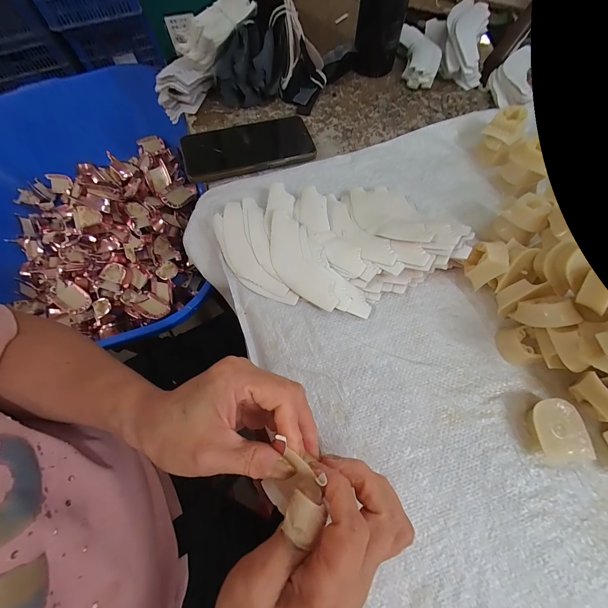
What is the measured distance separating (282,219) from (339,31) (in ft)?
1.565

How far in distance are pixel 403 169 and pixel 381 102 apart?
5.69 inches

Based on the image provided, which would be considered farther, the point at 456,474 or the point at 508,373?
the point at 508,373

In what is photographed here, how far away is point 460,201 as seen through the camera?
1.100 feet

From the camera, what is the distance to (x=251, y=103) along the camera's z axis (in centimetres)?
41.4

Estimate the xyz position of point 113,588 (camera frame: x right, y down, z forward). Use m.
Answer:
(-0.128, 0.191, 0.188)

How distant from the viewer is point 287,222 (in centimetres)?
29.0

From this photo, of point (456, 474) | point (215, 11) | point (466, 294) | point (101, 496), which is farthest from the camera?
point (215, 11)

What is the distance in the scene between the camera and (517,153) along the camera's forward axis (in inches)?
12.49

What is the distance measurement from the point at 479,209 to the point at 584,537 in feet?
1.022

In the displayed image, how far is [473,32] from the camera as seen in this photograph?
1.353 feet

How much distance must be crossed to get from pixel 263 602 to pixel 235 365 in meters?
0.112

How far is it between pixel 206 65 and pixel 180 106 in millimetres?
64

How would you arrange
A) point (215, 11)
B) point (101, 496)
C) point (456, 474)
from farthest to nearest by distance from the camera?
point (215, 11), point (456, 474), point (101, 496)

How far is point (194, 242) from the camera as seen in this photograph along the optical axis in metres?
0.339

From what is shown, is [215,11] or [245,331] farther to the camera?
[215,11]

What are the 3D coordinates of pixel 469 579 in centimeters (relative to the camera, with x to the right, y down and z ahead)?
(11.9, 19.8, 20.0)

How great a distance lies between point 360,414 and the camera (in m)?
0.242

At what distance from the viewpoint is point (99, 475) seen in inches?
8.30

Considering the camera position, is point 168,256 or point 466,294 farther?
point 168,256

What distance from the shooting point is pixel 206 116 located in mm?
388

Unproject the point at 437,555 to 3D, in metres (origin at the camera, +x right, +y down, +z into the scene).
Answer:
(0.098, 0.185, 0.205)

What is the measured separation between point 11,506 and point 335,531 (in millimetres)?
176
